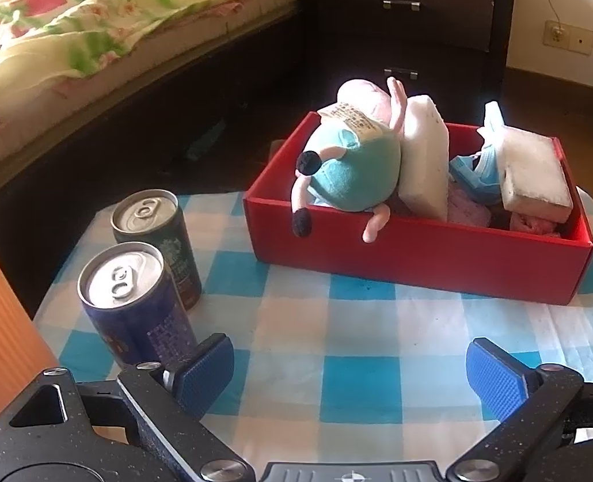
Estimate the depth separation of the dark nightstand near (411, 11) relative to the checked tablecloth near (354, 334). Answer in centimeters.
60.9cm.
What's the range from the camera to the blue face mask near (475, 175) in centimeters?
37.5cm.
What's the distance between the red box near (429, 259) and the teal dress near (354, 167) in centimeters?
9.9cm.
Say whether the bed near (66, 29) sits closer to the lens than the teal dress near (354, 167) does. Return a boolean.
False
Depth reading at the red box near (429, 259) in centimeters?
33.0cm.
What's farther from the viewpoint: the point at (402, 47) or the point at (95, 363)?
The point at (402, 47).
